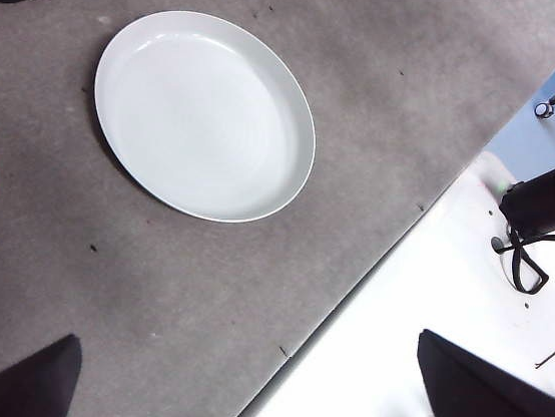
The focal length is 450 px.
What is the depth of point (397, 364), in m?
0.39
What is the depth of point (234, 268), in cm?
35.3
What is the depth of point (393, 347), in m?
0.39
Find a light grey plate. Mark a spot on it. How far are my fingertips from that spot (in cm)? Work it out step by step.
Where the fingertips would meet: pixel (254, 344), depth ≈ 12.3 cm
Light grey plate: pixel (204, 114), depth ≈ 37.8 cm
Ahead = object depth - fingertip depth = 37.8 - 12.3 = 25.5 cm
Right of the fingertips ≈ -3.9 cm
Down from the fingertips ≈ -13.0 cm
Total distance = √(ahead² + right² + down²) = √(25.5² + (-3.9)² + (-13.0)²) = 28.9 cm
